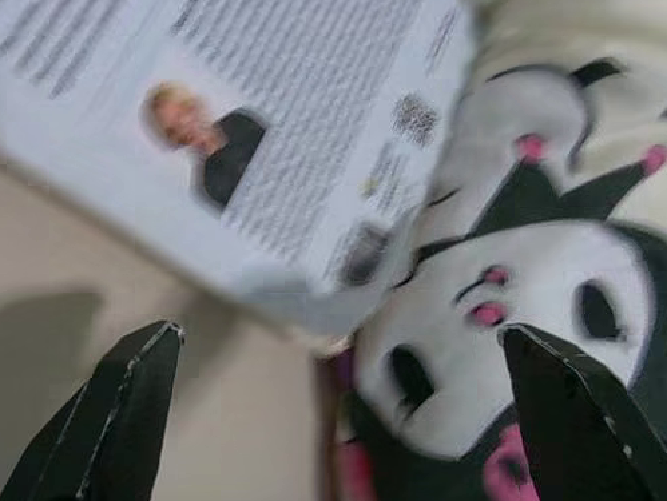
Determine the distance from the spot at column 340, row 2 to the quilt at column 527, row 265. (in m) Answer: 0.102m.
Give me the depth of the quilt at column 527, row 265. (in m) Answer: 0.174m.
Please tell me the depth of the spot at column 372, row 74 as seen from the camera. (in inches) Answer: 7.2in.
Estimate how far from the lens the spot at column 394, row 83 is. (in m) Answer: 0.187m.
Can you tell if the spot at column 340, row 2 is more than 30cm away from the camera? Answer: No.
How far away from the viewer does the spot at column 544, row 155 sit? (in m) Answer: 0.184m.
